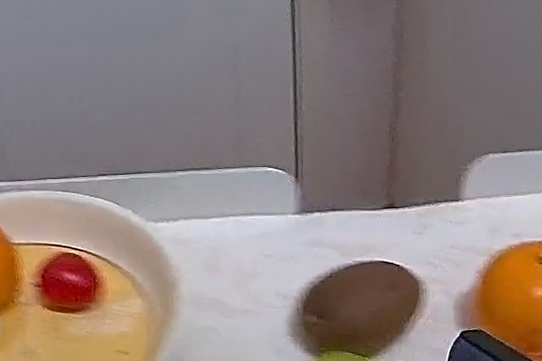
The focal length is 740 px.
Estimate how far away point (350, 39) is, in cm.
133.6
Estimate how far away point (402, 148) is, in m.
1.381
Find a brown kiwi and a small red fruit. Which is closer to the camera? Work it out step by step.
Brown kiwi: pixel (360, 306), depth ~ 34.8 cm
Small red fruit: pixel (67, 283), depth ~ 38.4 cm
Comparison: 34.8 < 38.4
Closer: brown kiwi
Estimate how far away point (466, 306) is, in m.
0.381
